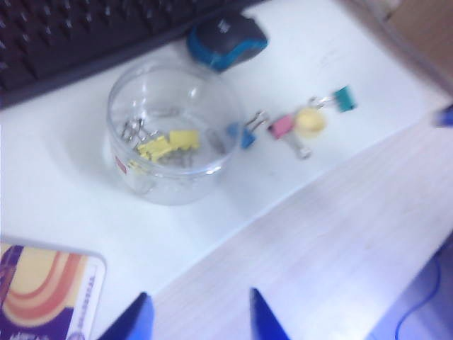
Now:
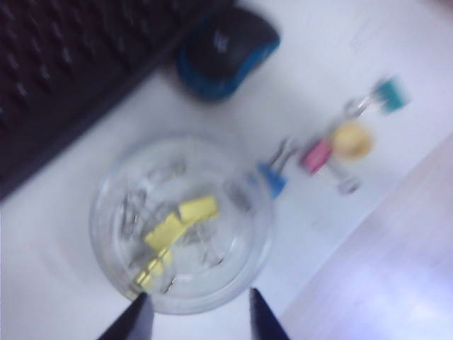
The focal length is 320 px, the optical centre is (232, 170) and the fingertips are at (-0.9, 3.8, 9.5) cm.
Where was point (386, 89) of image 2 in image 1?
[341, 95]
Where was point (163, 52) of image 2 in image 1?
[179, 28]
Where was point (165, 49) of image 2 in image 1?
[181, 27]
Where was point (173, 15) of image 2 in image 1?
[192, 8]
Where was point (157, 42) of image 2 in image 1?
[176, 21]
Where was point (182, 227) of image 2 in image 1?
[169, 146]
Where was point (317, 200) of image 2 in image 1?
[277, 158]
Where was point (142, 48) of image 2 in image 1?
[164, 22]
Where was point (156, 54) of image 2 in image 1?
[174, 28]
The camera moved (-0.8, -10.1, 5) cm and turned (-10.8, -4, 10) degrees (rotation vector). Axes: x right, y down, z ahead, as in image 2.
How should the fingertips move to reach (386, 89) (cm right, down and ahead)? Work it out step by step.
Same point in image 1: (341, 95)
Lens distortion: small
With the camera's turn undone = (341, 95) rotated by (10.8, 4, -10) degrees = (354, 3)
Disparity in y = 3 − 89 = -86 px
Pixels from centre = 3 − 170 = -167 px
Depth = (focal length × move down − pixels from centre × move ahead) / disparity = (320 × (-10.1) − (-167) × 5) / (-86) = (-3232 − (-835)) / (-86) = -2397 / (-86) = 27.9 cm
Right of the camera = (x − centre x) × depth / focal length = (386 − 232) × 27.9 / 320 = 13.4 cm
Down from the camera = (y − centre y) × depth / focal length = (89 − 170) × 27.9 / 320 = -7.1 cm
Offset = (right, down, depth) − fingertips = (13.4, -7.1, 27.9) − (-0.9, 3.8, 9.5) = (14.3, -10.9, 18.4) cm
Is that point where the fingertips would close? no
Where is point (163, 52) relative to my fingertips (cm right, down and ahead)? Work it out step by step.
Same point in image 1: (179, 28)
Lens distortion: small
With the camera's turn undone = (179, 28) rotated by (10.8, 4, -10) degrees = (166, -38)
Disparity in y = -38 − 52 = -90 px
Pixels from centre = -38 − 170 = -208 px
Depth = (focal length × move down − pixels from centre × move ahead) / disparity = (320 × (-10.1) − (-208) × 5) / (-90) = (-3232 − (-1040)) / (-90) = -2192 / (-90) = 24.4 cm
Right of the camera = (x − centre x) × depth / focal length = (163 − 232) × 24.4 / 320 = -5.3 cm
Down from the camera = (y − centre y) × depth / focal length = (52 − 170) × 24.4 / 320 = -9.0 cm
Offset = (right, down, depth) − fingertips = (-5.3, -9.0, 24.4) − (-0.9, 3.8, 9.5) = (-4.4, -12.8, 14.9) cm
Is that point where the fingertips would close? no
